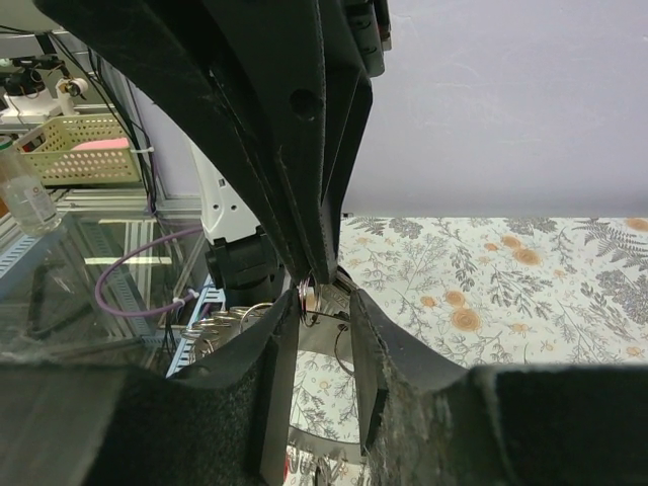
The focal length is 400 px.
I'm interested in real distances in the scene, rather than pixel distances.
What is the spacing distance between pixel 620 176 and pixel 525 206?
16.6cm

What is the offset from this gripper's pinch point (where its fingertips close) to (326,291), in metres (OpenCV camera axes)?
(0.000, -0.001, 0.009)

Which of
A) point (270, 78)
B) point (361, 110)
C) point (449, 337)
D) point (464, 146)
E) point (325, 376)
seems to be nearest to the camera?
point (270, 78)

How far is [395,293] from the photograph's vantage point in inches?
22.34

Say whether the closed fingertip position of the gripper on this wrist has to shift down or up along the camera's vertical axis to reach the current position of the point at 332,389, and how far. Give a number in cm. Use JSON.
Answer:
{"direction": "down", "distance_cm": 14.3}

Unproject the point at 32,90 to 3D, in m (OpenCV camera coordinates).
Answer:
(-0.829, -0.442, 1.103)

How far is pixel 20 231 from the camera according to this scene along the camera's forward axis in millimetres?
720

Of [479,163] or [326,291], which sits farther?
[479,163]

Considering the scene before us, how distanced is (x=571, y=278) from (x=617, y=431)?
0.642 m

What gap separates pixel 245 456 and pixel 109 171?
908mm

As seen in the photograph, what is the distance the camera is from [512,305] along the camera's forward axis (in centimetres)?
54.0

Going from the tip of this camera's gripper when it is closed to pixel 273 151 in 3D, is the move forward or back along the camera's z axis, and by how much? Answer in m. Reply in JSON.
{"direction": "back", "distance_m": 0.037}

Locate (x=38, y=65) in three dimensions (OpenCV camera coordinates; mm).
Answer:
(-799, -505, 1085)

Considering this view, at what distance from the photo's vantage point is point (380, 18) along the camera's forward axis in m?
0.129

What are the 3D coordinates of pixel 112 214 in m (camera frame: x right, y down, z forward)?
(-0.420, -0.065, 0.771)

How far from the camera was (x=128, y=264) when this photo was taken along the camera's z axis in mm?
645

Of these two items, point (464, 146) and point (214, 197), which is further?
point (464, 146)

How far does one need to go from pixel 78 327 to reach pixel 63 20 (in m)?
0.568

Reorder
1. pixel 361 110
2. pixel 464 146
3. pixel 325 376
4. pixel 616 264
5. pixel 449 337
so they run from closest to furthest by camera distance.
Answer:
pixel 361 110 < pixel 325 376 < pixel 449 337 < pixel 616 264 < pixel 464 146

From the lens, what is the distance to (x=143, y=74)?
9.0 cm

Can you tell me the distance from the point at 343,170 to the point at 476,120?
0.599 meters

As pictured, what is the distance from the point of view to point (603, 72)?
614 millimetres

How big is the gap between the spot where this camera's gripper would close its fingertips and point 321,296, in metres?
0.009

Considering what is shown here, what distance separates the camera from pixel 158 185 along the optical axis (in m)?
0.768

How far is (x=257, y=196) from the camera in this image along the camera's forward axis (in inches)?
4.94

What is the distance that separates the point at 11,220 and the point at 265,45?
89.5 cm

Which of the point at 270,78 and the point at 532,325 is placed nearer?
the point at 270,78
